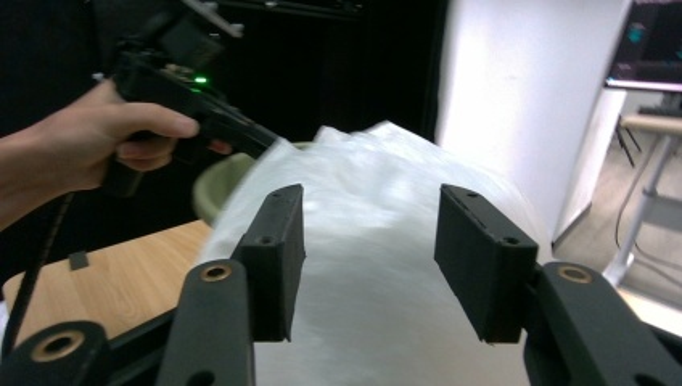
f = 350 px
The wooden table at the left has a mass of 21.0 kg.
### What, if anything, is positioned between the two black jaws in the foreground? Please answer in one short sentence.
A thin, white, plastic-like sheet or bag is between the jaws.

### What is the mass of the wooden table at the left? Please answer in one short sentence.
The wooden table at the left has a mass of 21.0 kg.

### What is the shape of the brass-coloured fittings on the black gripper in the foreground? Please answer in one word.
Round

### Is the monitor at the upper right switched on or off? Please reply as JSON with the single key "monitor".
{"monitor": "on"}

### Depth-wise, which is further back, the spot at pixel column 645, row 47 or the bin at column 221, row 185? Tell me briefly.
The spot at pixel column 645, row 47, it's more distant.

